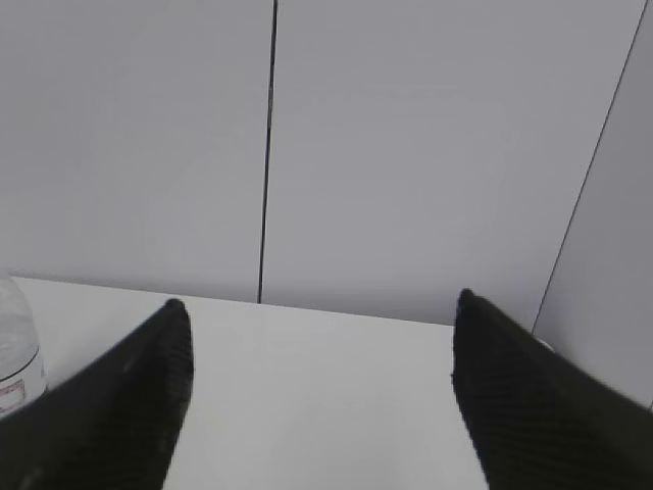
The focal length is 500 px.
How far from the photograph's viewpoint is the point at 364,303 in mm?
713

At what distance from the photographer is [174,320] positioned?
0.106 meters

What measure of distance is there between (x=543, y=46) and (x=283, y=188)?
1.095 feet

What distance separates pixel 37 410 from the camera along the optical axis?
7.5 cm

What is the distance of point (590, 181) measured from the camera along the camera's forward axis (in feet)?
2.021

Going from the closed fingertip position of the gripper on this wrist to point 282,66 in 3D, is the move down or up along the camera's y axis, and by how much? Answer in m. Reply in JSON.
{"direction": "up", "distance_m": 0.201}

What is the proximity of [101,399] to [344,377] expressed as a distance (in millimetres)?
505

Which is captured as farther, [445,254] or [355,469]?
[445,254]

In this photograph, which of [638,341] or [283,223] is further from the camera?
[283,223]

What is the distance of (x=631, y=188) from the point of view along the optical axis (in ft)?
1.800

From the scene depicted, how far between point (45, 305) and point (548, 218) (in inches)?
25.21

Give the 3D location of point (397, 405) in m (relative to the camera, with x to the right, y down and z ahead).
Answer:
(0.072, 0.189, 0.531)

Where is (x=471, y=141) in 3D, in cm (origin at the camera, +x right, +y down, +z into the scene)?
(17.0, -10.1, 59.8)

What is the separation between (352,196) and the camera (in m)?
0.630

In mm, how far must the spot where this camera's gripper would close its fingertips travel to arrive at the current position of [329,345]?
497

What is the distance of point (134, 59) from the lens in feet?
1.803

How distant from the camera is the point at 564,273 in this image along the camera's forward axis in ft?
2.180

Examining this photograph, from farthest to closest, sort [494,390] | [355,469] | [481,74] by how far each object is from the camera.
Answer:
[481,74] > [355,469] > [494,390]

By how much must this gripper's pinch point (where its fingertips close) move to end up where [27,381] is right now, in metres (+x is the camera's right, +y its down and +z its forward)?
(-0.220, 0.088, 0.250)

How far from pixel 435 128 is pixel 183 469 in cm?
43.9

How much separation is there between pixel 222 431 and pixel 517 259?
0.435m

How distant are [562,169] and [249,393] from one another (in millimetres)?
452

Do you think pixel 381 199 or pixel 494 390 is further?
pixel 381 199

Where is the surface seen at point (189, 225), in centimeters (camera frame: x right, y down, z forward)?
(-18.0, -0.2, 64.8)

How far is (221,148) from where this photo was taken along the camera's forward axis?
0.599 m

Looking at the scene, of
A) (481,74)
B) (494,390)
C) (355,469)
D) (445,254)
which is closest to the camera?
(494,390)

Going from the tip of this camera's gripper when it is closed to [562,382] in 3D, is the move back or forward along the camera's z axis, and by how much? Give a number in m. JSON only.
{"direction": "back", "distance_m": 0.039}
